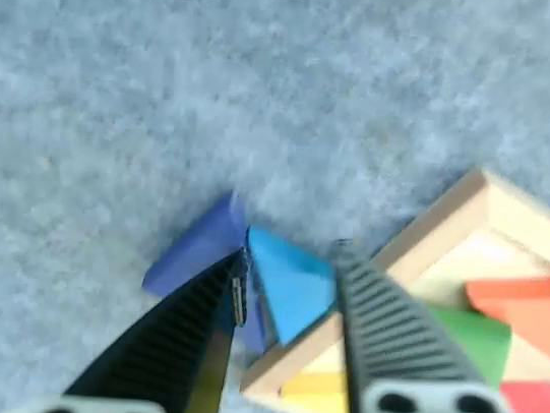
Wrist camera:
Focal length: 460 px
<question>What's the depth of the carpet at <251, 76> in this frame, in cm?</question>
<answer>The camera is 10.3 cm from the carpet at <251, 76>.</answer>
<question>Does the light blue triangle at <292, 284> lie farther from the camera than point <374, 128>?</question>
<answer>Yes</answer>
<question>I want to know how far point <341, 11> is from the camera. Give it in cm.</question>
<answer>Looks like 9.3 cm.</answer>
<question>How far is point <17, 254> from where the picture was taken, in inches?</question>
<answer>Estimated at 5.7 in.</answer>
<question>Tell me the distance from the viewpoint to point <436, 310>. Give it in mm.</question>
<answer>135 mm from the camera.</answer>
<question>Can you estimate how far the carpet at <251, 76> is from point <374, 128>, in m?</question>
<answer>0.031 m or so.</answer>
